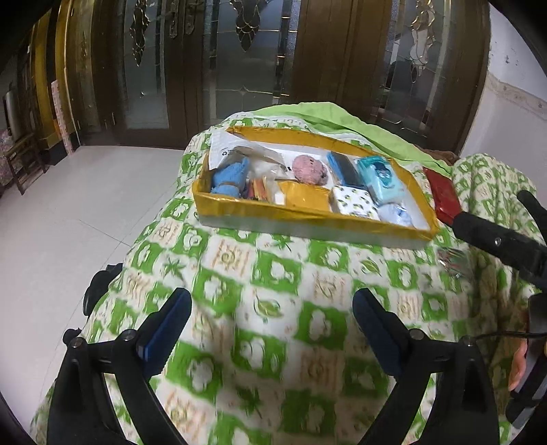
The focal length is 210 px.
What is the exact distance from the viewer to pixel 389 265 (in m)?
0.214

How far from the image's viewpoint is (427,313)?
17.5 centimetres

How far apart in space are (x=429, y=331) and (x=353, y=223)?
15.1 centimetres

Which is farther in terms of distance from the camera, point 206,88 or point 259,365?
point 206,88

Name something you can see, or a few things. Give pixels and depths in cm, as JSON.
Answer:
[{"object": "yellow pack", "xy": [304, 195], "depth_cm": 22.6}, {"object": "blue plush toy", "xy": [230, 176], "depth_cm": 23.0}, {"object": "lemon-print pack", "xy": [354, 202], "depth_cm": 24.0}, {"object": "yellow-rimmed tray", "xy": [308, 215], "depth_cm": 19.2}, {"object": "pink plush ball", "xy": [310, 169], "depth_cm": 26.5}, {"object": "green-and-white blanket", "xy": [274, 274], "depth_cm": 19.2}]

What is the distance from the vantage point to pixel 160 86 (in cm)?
98.8

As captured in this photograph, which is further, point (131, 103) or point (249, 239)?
point (131, 103)

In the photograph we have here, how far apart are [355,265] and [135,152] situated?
66.60 inches

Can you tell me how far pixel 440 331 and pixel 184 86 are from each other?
4.832 feet

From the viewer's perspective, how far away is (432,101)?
2.231 ft

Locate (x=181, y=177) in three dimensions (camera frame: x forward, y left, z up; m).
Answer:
(0.383, 0.183, 0.107)

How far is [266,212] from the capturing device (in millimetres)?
194

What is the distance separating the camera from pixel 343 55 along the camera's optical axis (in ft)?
2.252

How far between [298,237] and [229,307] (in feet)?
0.339

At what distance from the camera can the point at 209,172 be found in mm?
229

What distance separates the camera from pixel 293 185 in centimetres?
23.6

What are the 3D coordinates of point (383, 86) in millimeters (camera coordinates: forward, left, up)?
(740, -533, 697)
